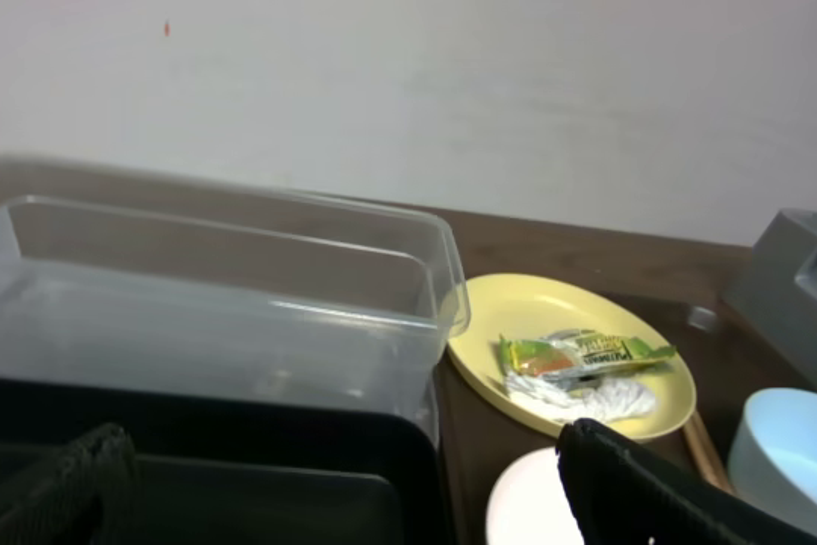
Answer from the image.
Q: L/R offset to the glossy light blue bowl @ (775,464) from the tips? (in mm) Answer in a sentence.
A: The off-center distance of the glossy light blue bowl @ (775,464) from the gripper centerline is 229 mm to the right.
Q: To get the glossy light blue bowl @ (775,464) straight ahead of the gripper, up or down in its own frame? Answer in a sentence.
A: In gripper coordinates, the vertical direction toward the glossy light blue bowl @ (775,464) is down.
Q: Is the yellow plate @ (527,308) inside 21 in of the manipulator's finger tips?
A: Yes
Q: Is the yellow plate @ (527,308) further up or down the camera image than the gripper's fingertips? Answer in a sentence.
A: The yellow plate @ (527,308) is further up in the camera image.
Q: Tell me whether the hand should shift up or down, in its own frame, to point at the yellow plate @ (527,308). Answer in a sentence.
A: In the gripper's own frame, the vertical direction toward the yellow plate @ (527,308) is down.
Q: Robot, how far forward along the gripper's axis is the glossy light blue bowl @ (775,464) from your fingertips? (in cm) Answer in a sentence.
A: The glossy light blue bowl @ (775,464) lies ahead of the gripper tips, along the gripper axis, by 11.7 cm.
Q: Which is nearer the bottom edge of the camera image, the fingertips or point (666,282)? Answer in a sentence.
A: The fingertips are nearer the bottom of the camera image than point (666,282).
